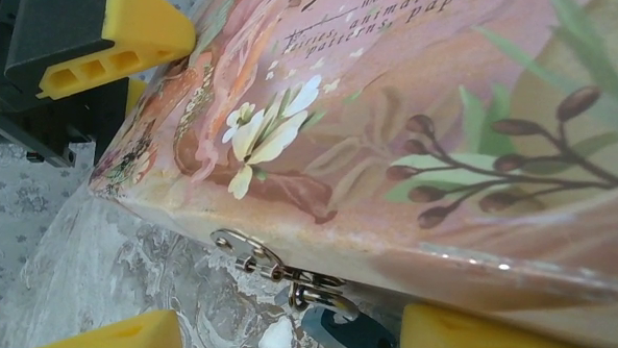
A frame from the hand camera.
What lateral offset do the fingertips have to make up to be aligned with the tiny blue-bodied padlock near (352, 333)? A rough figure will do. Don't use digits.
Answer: right by two centimetres
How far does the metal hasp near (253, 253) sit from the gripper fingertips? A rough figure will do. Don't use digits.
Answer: two centimetres
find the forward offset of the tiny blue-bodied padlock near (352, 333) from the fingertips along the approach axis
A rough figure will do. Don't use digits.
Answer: two centimetres
